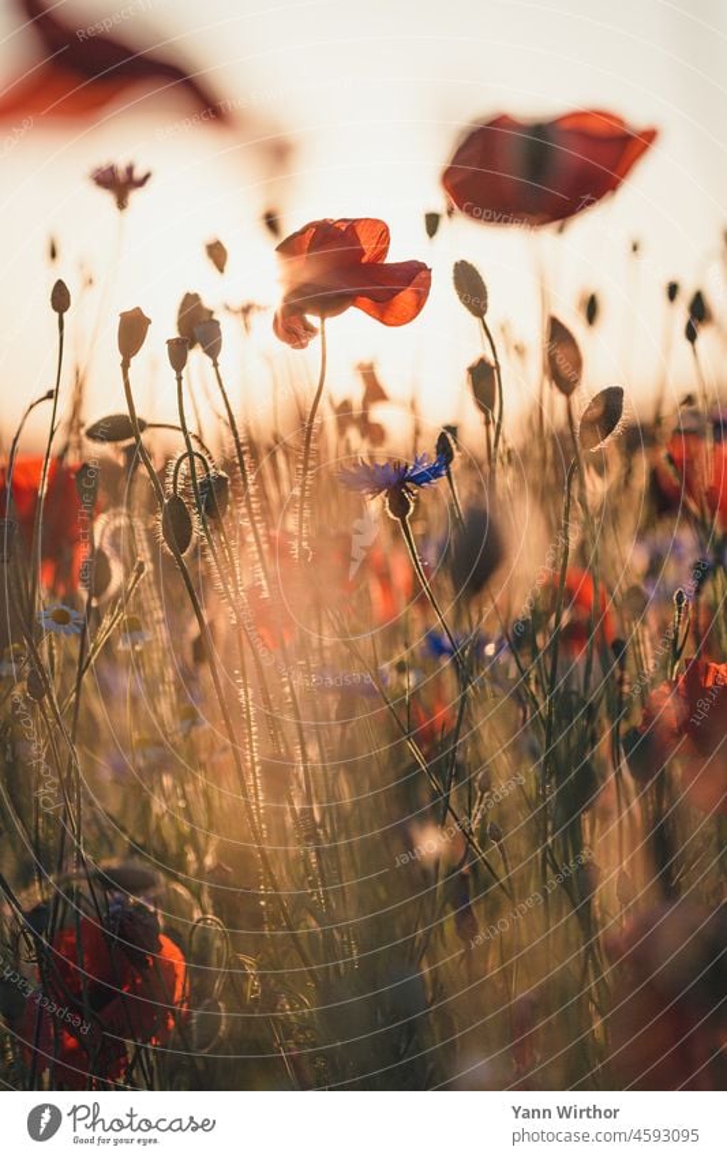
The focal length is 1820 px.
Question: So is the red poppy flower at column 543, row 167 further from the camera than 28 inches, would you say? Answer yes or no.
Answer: No

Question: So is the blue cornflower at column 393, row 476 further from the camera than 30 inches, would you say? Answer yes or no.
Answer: No

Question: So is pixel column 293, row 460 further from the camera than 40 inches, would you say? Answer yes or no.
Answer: No

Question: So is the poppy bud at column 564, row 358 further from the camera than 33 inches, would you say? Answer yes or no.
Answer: No

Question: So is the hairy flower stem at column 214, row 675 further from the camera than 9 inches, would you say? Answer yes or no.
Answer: Yes

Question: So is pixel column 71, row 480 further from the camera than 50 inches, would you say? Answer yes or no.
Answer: No

